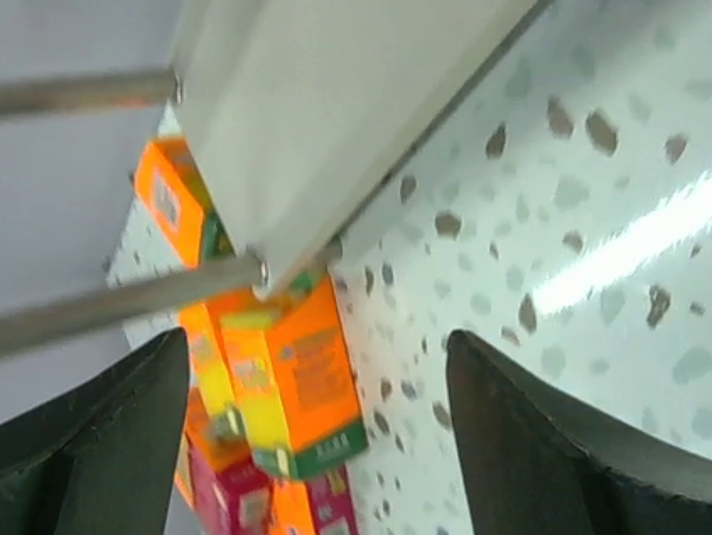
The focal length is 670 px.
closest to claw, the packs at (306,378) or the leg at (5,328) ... The leg.
